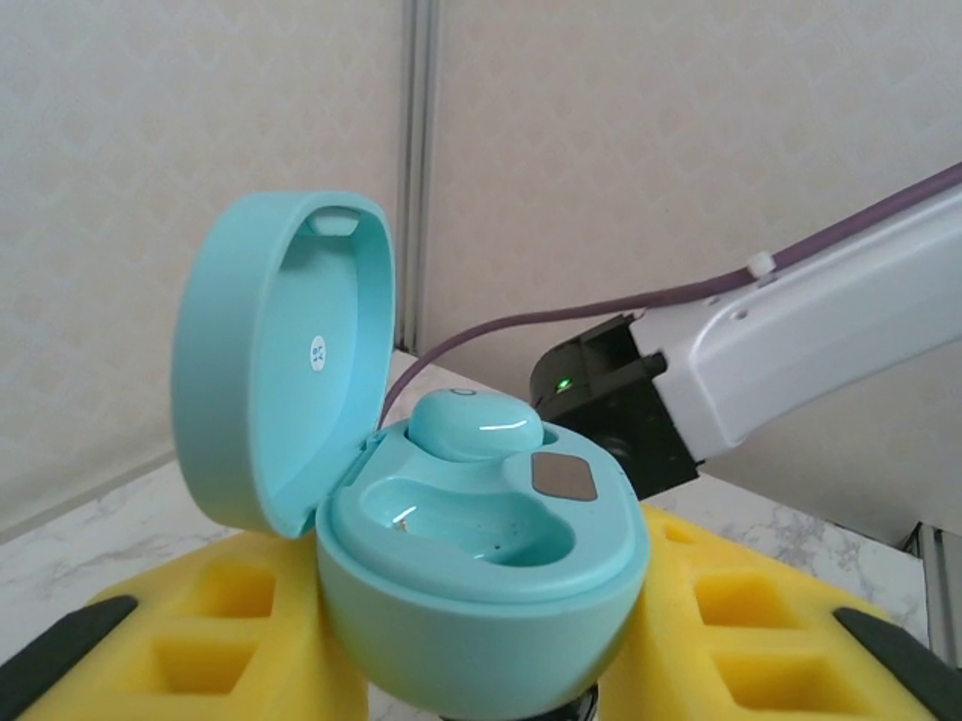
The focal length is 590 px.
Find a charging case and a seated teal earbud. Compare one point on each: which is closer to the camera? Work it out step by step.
Charging case: at (483, 579), depth ~ 5.5 cm
Seated teal earbud: at (456, 424), depth ~ 8.6 cm
Compare the depths: 5.5 < 8.6
Answer: charging case
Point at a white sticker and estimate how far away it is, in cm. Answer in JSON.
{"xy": [319, 352], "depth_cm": 9.0}
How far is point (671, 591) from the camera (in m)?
0.063
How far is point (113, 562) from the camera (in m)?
0.501
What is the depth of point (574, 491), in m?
0.075
